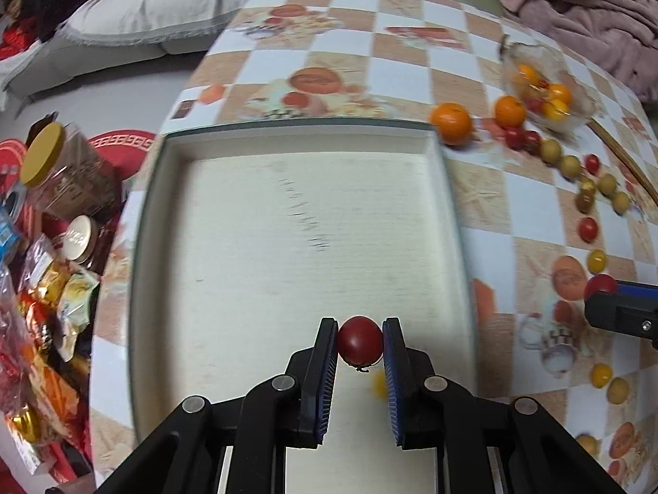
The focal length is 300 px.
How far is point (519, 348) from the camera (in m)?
0.19
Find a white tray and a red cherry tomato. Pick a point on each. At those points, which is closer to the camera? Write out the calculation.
White tray: pixel (280, 221), depth ~ 19.8 cm
Red cherry tomato: pixel (359, 340), depth ~ 11.1 cm
Comparison: 11.1 < 19.8
Closer to the camera: red cherry tomato
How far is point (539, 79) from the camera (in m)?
0.26
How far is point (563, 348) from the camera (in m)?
0.19
